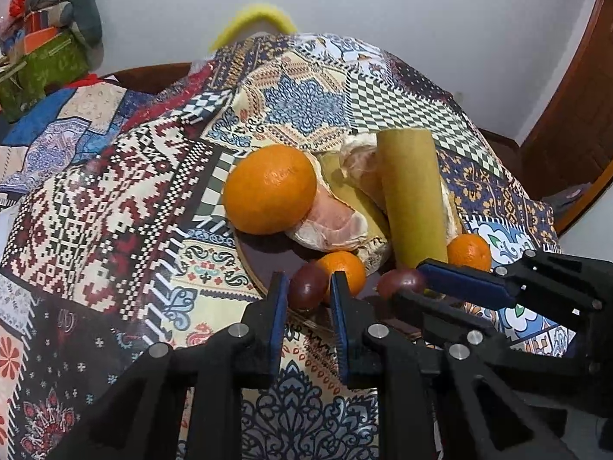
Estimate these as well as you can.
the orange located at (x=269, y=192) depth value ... 15.1 cm.
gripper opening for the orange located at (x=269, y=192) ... 6.0 cm.
